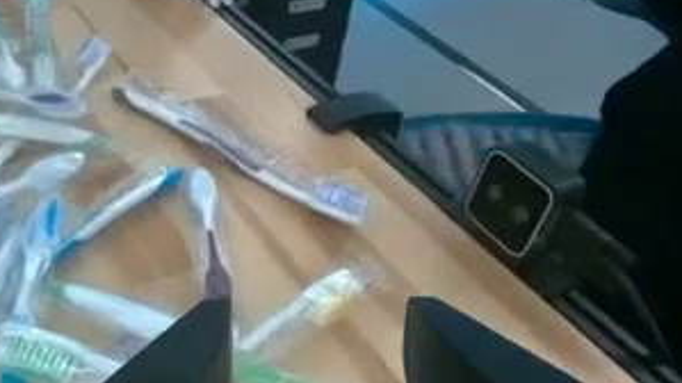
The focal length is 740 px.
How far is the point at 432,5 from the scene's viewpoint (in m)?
2.94

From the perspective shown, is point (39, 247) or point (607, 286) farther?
point (607, 286)

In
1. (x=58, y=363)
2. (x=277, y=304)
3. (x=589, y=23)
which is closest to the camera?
(x=58, y=363)

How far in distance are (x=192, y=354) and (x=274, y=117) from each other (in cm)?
39.4

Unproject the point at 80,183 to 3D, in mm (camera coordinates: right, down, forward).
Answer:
(-136, -4, 373)

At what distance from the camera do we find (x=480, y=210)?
0.40 metres

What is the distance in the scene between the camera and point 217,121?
44.9 centimetres

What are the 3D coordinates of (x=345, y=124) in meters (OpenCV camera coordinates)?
(0.002, -0.042, 0.468)

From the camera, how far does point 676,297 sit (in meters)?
0.48

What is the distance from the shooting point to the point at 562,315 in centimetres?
37.5

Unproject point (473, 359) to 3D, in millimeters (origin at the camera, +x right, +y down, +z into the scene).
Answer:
(15, 19, 85)

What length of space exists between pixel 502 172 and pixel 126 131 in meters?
0.21

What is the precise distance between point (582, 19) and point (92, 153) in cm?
295.8

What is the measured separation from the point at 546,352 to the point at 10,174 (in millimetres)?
279

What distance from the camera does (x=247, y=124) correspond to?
1.499 feet

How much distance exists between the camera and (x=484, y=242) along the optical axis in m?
0.40

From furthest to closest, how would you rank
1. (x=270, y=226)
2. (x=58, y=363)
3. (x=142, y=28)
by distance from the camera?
(x=142, y=28), (x=270, y=226), (x=58, y=363)

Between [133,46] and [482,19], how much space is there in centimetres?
255.2

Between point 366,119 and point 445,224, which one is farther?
point 366,119

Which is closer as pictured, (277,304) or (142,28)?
(277,304)

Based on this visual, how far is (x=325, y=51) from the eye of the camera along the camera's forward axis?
2.689 feet

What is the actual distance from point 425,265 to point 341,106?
14.1 centimetres

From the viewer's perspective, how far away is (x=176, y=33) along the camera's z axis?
0.54 m
